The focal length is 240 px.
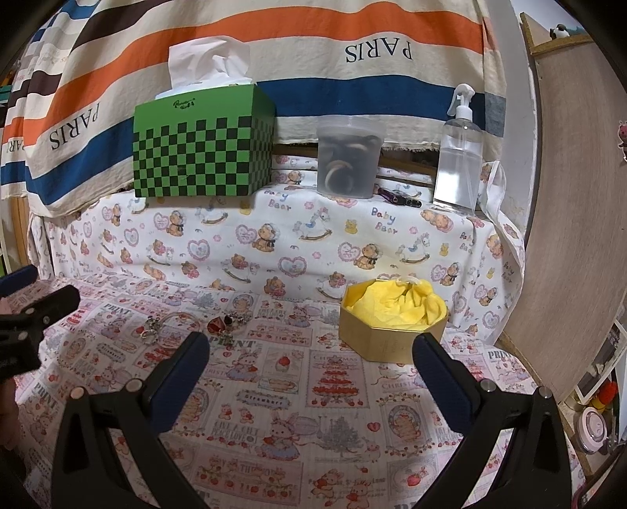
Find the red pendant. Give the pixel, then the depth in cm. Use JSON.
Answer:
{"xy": [215, 323], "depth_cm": 24.9}

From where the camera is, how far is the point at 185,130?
22.0 cm

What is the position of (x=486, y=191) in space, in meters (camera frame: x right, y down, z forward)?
(0.256, -0.107, 0.273)

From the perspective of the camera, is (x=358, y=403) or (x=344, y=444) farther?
(x=358, y=403)

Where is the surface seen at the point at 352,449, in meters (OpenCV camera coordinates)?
(0.029, 0.134, 0.134)

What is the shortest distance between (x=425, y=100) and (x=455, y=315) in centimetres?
32.7

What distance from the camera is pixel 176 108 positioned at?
206mm

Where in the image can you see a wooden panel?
(572, 195)

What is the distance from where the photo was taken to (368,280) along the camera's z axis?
31.1 cm

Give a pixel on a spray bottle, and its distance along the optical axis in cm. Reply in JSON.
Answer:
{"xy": [458, 148], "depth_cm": 27.5}

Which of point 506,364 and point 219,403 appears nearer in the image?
point 219,403

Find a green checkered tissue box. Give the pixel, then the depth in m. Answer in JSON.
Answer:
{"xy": [204, 153], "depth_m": 0.233}

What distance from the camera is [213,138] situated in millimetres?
226

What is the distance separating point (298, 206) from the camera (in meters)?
0.280

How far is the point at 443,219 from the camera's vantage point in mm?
270

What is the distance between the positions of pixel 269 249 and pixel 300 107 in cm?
22.6

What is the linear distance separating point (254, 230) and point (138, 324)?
0.623 feet

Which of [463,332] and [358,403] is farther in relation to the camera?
[463,332]

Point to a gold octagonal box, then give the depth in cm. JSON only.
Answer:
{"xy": [387, 333], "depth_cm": 20.7}

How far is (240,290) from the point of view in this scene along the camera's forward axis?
1.099 feet

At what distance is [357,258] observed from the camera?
305 mm

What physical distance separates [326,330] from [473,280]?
21.4cm
